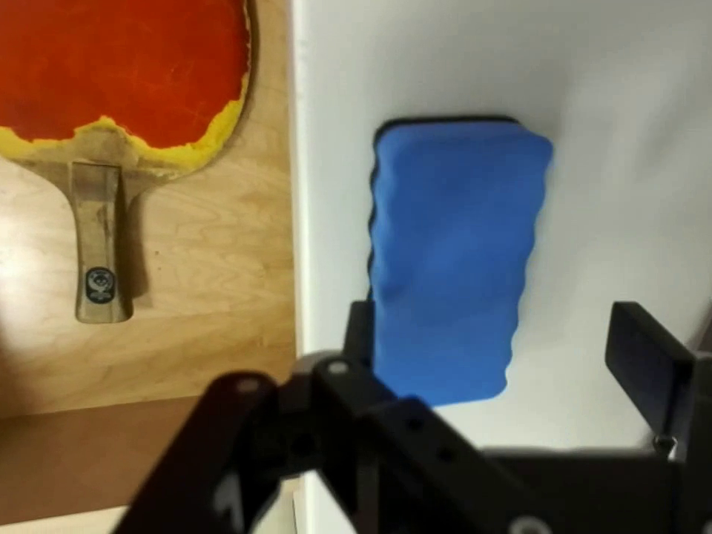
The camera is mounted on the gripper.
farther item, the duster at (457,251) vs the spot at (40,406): spot at (40,406)
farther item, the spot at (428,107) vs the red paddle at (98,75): red paddle at (98,75)
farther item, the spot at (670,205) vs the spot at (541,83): spot at (670,205)
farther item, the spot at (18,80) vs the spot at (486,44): spot at (18,80)
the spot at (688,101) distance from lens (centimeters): 18.4
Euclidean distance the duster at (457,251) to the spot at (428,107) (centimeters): 4.8
